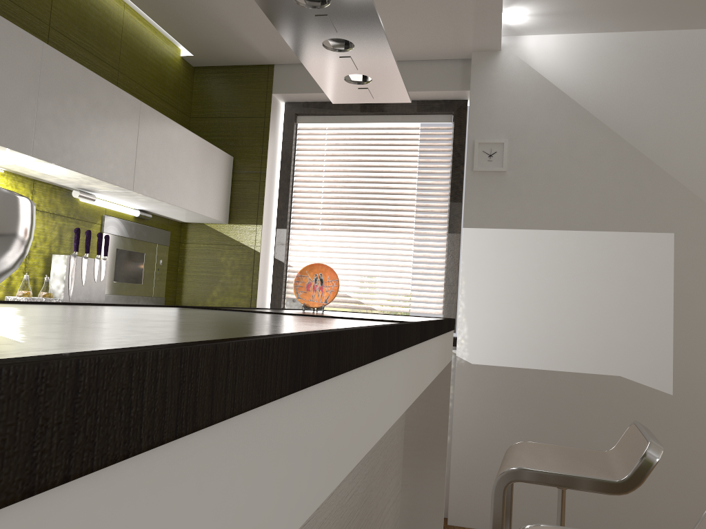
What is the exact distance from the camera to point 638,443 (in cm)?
174

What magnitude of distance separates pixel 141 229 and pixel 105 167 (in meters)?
0.89

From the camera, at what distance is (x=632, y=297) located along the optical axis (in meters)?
3.23

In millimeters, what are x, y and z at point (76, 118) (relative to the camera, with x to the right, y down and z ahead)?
(-1108, -584, 2448)

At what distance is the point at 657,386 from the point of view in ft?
10.4

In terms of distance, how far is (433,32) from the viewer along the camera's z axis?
331 centimetres

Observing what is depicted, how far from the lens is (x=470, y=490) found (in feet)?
10.9

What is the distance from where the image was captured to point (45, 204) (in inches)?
109

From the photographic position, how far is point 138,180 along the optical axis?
2.90 meters

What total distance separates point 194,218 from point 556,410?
2357mm

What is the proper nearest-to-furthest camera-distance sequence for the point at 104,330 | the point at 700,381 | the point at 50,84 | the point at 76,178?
the point at 104,330
the point at 50,84
the point at 76,178
the point at 700,381

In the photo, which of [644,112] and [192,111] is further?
[192,111]

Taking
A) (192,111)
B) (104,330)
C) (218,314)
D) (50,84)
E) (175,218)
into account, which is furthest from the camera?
(192,111)

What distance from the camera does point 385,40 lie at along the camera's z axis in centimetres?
188

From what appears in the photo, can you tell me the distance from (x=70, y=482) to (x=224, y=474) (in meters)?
0.17

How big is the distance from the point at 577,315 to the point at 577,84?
1.27 metres

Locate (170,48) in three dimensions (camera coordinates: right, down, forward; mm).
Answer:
(-1116, -1322, 3740)

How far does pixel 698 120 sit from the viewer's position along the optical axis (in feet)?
10.6

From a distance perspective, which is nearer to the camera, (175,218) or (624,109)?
(624,109)

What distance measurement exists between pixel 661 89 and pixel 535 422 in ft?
6.27

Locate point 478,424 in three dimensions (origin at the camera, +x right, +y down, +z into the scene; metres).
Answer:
(0.69, 0.88, 3.35)

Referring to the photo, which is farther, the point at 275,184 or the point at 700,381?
the point at 275,184

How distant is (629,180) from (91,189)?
2750mm
